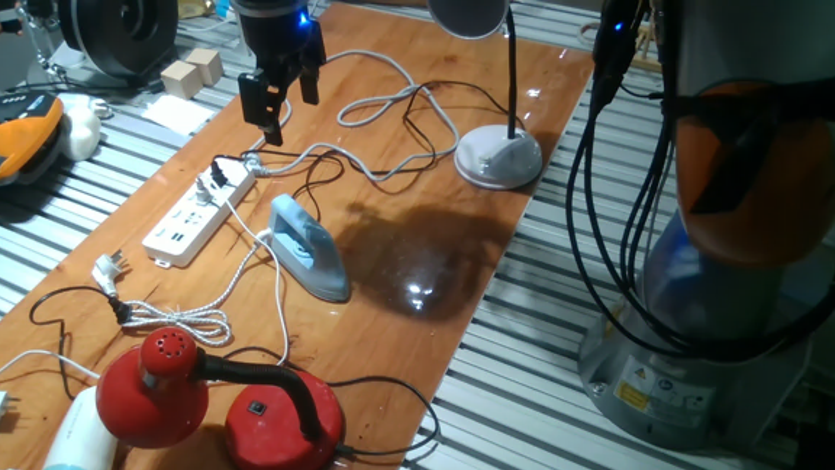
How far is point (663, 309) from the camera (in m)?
0.673
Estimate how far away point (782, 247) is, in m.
0.492
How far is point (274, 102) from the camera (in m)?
0.764
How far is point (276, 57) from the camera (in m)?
0.739
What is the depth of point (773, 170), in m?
0.471
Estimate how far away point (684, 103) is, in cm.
50.1
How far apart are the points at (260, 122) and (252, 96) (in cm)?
3.0
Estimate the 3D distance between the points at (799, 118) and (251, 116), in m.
0.532
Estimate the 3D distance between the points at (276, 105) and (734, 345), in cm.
54.7
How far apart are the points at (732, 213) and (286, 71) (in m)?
0.485
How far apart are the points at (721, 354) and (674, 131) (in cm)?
26.3
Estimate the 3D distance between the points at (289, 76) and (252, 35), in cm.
6.2
